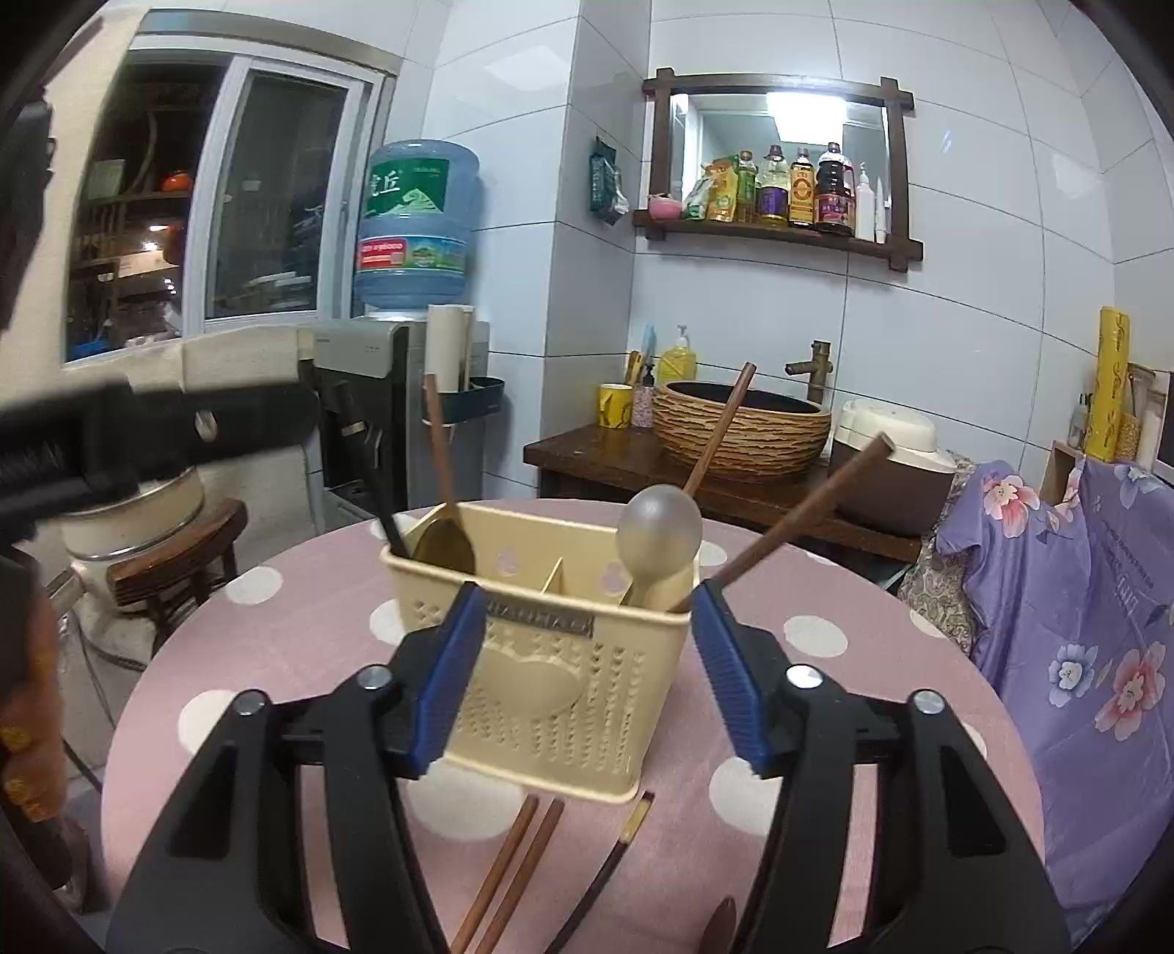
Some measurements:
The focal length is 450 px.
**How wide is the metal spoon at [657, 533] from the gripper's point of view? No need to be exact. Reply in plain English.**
Approximately 36 mm.

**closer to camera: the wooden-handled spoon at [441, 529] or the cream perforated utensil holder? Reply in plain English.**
The cream perforated utensil holder is closer to the camera.

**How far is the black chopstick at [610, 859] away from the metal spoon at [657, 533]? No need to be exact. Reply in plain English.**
My estimate is 185 mm.

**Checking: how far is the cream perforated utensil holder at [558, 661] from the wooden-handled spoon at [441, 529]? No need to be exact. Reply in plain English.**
Close to 97 mm.

